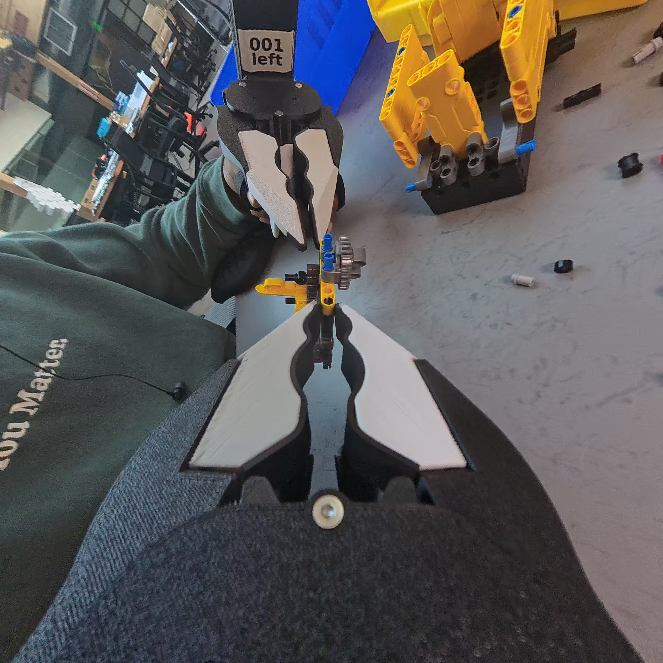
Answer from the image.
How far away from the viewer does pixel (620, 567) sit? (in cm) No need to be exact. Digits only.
10
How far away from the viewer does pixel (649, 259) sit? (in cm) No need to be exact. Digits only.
12
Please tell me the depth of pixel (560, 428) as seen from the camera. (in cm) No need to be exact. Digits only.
13
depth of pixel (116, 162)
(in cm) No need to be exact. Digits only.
241
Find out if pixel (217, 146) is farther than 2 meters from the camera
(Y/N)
Y
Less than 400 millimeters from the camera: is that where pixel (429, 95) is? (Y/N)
Y
